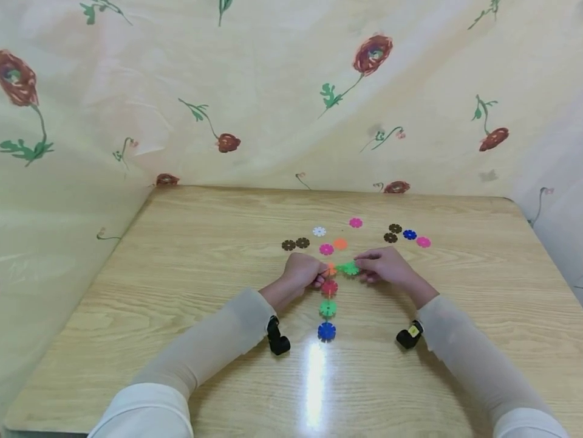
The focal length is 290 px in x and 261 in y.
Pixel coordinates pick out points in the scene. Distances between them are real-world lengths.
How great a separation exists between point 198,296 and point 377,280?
35.9 cm

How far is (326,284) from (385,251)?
140mm

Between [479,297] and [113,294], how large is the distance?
728 mm

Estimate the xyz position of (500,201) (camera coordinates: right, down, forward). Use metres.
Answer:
(0.564, -0.052, 0.728)

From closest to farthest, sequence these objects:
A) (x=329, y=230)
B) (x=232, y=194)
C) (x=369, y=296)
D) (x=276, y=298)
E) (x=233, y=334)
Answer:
(x=233, y=334) → (x=276, y=298) → (x=369, y=296) → (x=329, y=230) → (x=232, y=194)

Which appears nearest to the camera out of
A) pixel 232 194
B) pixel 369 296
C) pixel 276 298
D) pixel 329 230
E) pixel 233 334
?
pixel 233 334

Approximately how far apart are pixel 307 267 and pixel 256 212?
26.8 centimetres

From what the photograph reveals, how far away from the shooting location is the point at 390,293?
57.5cm

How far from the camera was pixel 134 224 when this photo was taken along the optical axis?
2.474ft

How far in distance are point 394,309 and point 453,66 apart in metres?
0.52

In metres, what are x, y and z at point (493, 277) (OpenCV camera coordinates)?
(0.426, 0.137, 0.569)

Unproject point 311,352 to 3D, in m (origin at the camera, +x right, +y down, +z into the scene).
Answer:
(0.036, 0.261, 0.506)

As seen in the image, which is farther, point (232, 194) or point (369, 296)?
point (232, 194)

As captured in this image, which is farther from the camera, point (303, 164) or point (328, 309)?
point (303, 164)

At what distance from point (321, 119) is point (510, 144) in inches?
16.96

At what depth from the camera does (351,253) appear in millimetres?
645

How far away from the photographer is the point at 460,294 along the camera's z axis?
21.60 inches

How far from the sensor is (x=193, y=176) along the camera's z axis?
0.81m

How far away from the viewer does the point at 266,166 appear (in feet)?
2.44

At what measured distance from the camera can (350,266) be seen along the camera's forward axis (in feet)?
1.94

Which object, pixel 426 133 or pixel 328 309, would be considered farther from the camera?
pixel 426 133

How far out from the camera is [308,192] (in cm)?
79.9

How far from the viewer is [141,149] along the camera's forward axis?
68.2 cm
